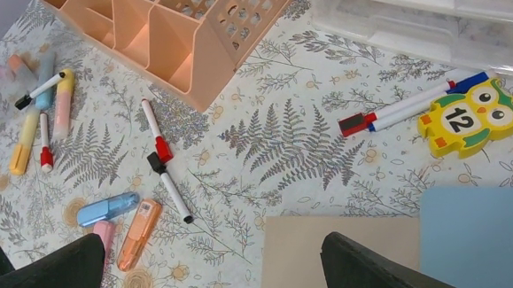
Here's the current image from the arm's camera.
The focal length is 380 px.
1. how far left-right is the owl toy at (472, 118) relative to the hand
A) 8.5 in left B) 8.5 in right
B) 8.5 in right
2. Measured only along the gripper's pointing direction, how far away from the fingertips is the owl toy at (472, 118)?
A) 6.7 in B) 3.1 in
A) 6.7 in
